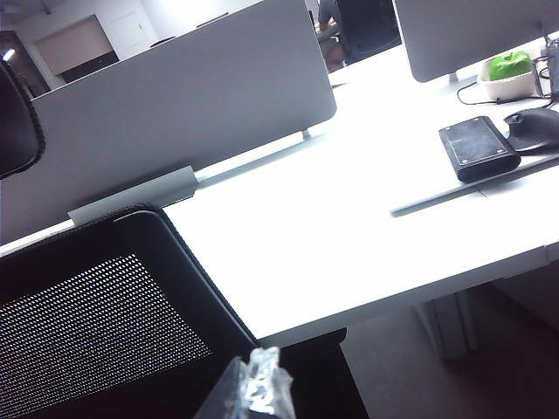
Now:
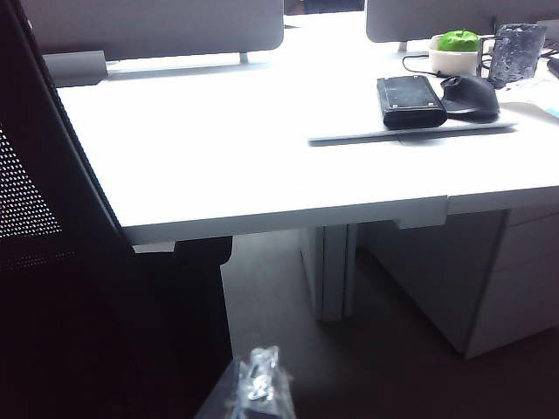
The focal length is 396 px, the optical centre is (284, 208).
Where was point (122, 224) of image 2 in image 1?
[257, 337]
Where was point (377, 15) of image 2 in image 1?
[419, 53]
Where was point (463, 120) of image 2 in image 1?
[537, 154]
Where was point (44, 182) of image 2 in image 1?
[200, 326]
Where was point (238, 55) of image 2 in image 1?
[300, 133]
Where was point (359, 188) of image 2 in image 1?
[453, 255]
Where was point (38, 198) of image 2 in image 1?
[196, 335]
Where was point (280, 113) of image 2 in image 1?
[356, 186]
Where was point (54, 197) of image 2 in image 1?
[209, 334]
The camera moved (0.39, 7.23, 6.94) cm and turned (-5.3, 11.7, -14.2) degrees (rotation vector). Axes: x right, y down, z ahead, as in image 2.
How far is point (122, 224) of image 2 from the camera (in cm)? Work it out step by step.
In image 1: (257, 337)
Lens distortion: small
Corrected for the turn = (257, 337) rotated by (5.3, -11.7, 14.2) degrees = (148, 282)
Parallax in y = 282 − 224 = 58 px
Pixels from centre = 282 − 208 = 74 px
Depth = (focal length × move down − pixels from centre × move ahead) / parallax = (396 × 7.23 − 74 × 6.94) / 58 = (2863.08 − 513.56) / 58 = 2349.52 / 58 = 40.5 cm
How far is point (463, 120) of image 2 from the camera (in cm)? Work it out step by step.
In image 1: (537, 154)
Lens distortion: small
Corrected for the turn = (537, 154) rotated by (5.3, -11.7, 14.2) degrees = (446, 173)
Parallax in y = 173 − 120 = 53 px
Pixels from centre = 173 − 208 = -35 px
Depth = (focal length × move down − pixels from centre × move ahead) / parallax = (396 × 7.23 − (-35) × 6.94) / 53 = (2863.08 − (-242.9)) / 53 = 3105.98 / 53 = 58.6 cm
